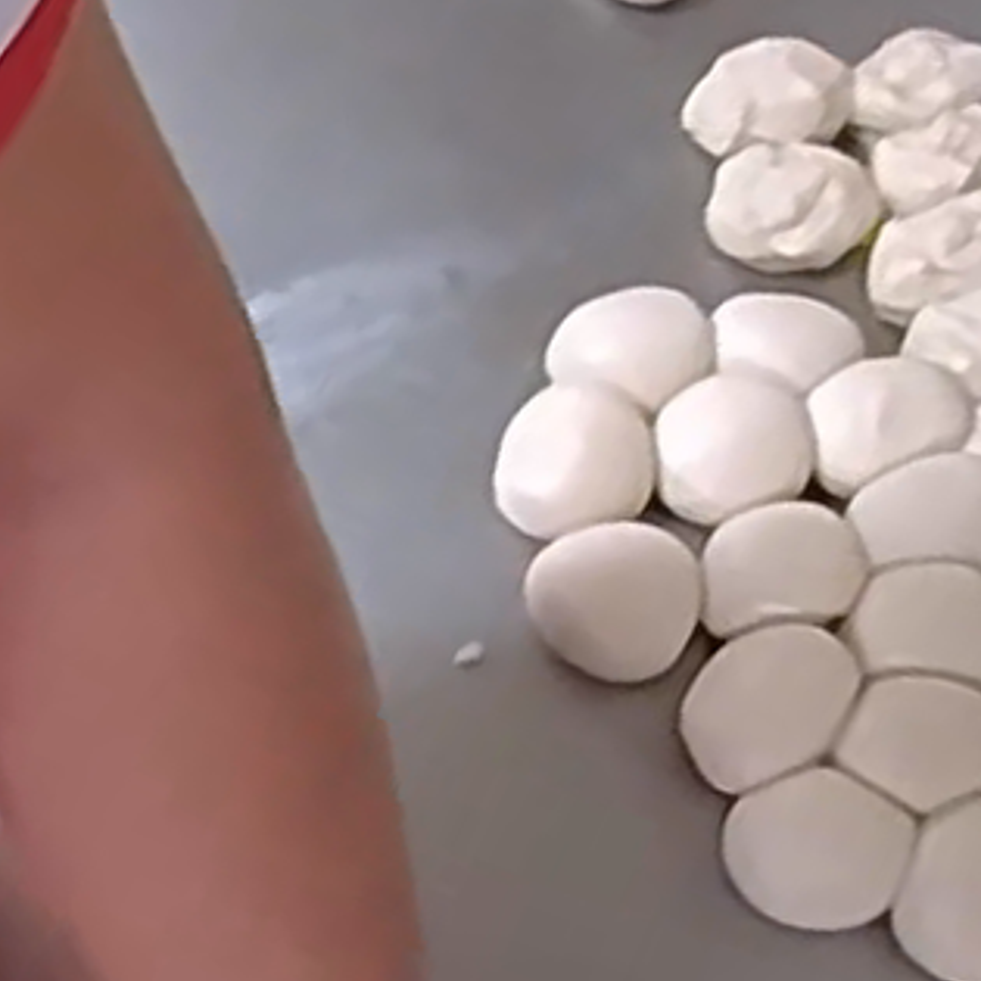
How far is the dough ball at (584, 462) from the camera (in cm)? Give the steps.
Endpoints: (493, 464), (655, 464)
True size: about 5.5 cm
Size in pixels = 655 - 493 = 162 px
Focal length: about 1920 px
Depth = focal length * true size / size in pixels = 1920 * 5.5 / 162 = 65.2 cm
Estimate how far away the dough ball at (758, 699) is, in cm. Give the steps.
Endpoints: (681, 742), (857, 661)
True size: about 6.0 cm
Size in pixels = sqrt((857 - 681)^2 + (742 - 661)^2) = 194 px
Depth = focal length * true size / size in pixels = 1920 * 6.0 / 194 = 59.4 cm
